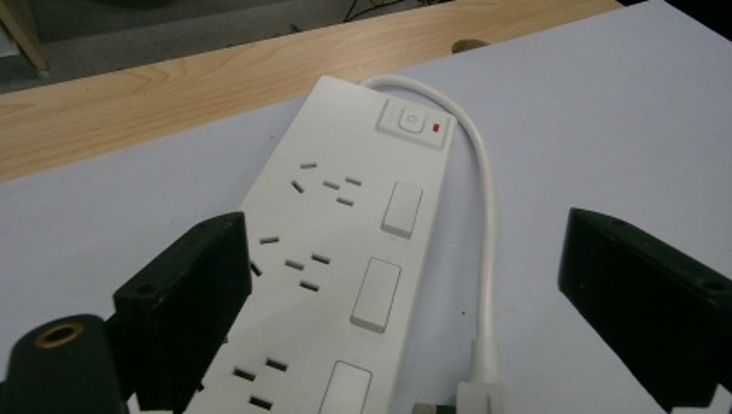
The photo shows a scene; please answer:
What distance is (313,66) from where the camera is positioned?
30.1 cm

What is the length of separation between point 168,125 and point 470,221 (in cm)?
20.4

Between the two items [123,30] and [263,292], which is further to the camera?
[123,30]

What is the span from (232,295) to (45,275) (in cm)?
13.6

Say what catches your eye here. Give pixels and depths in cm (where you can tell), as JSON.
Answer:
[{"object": "strip", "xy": [337, 259], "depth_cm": 15.8}, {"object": "switch", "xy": [413, 123], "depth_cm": 20.7}, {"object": "white cord", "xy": [485, 225]}]

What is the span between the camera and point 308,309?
14.4 centimetres

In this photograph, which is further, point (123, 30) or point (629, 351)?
point (123, 30)

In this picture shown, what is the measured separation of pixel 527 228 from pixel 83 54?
1.455m

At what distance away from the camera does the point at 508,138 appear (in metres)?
0.252

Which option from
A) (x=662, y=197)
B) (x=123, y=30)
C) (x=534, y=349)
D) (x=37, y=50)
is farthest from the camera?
(x=123, y=30)

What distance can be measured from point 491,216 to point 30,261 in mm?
214

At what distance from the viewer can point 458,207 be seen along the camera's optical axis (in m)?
0.214

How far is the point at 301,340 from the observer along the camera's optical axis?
13.8cm

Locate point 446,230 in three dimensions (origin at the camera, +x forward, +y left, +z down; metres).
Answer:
(0.204, -0.043, 0.013)

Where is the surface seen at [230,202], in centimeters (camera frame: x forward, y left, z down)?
(19.6, 7.1, -0.2)

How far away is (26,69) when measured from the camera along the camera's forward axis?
1.083 metres

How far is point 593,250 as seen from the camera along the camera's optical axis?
3.39 inches

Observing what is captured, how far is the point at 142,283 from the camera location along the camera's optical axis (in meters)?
0.064
